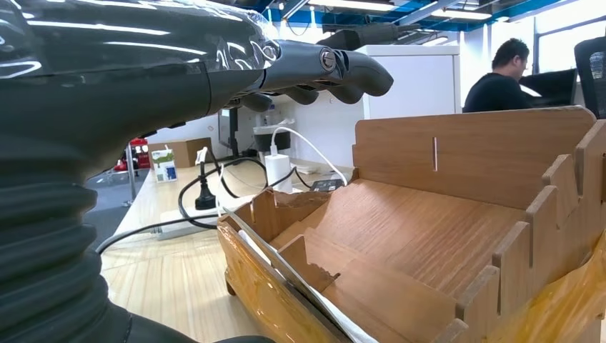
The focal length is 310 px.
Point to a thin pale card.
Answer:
(293,274)

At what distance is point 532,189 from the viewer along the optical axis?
0.166 metres

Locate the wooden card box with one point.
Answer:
(429,229)
